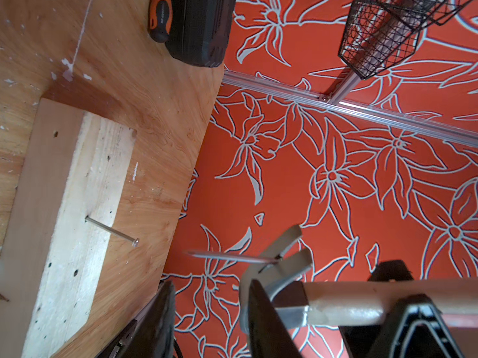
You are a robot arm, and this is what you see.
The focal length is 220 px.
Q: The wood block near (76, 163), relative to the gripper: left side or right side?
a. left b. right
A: a. left
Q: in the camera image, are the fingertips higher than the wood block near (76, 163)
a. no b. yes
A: a. no
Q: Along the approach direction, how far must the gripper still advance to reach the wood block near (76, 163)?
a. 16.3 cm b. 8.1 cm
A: b. 8.1 cm
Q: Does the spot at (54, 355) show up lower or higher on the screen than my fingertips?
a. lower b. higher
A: a. lower
